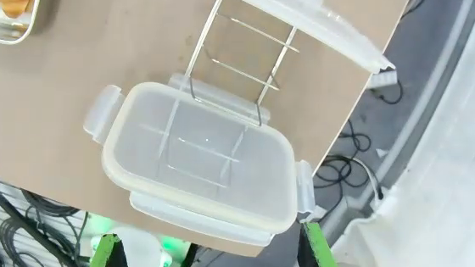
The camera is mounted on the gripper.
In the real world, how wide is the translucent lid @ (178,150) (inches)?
7.2 inches
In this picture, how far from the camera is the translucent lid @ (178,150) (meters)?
0.271 meters
